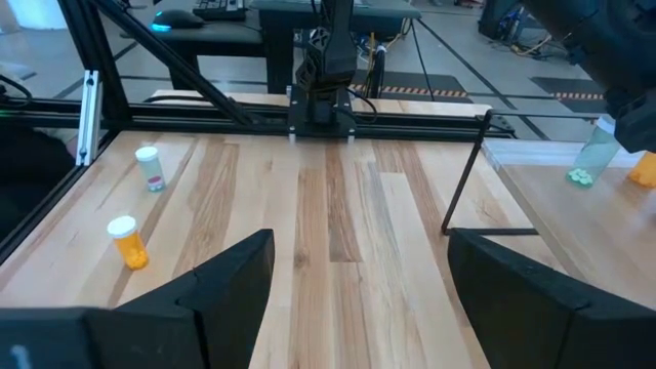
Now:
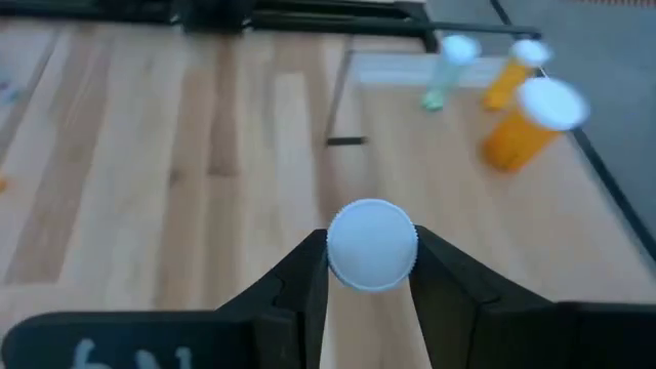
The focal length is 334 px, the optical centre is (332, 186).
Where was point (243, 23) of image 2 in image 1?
[349, 131]
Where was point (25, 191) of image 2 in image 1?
[164, 268]
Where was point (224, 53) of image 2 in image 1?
[332, 156]
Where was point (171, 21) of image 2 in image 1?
[290, 129]
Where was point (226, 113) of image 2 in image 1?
[340, 204]
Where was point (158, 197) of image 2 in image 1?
[286, 280]
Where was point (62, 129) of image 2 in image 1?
[197, 215]
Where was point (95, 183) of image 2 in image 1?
hidden
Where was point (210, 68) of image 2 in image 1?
[321, 167]
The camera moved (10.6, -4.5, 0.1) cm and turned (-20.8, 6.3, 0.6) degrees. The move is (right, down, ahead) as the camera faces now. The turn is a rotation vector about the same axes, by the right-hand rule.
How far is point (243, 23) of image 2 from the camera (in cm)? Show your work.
Match in image 1: (349, 131)
Lens distortion: small
With the camera's turn undone = (349, 131) rotated by (20.8, -6.3, -0.6) degrees = (310, -8)
Parallax in x = 310 - 243 = 67 px
Pixels from centre = 310 - 332 = -22 px
Depth = (focal length × move right - pixels from centre × move ahead) / parallax = (334 × 10.6 - (-22) × 0.1) / 67 = (3540.4 - (-2.2)) / 67 = 3542.6 / 67 = 52.9 cm
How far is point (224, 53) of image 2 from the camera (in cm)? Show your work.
Match in image 1: (332, 156)
Lens distortion: small
With the camera's turn undone = (332, 156) rotated by (20.8, -6.3, -0.6) degrees = (292, 23)
Parallax in x = 292 - 224 = 68 px
Pixels from centre = 292 - 332 = -40 px
Depth = (focal length × move right - pixels from centre × move ahead) / parallax = (334 × 10.6 - (-40) × 0.1) / 68 = (3540.4 - (-4)) / 68 = 3544.4 / 68 = 52.1 cm
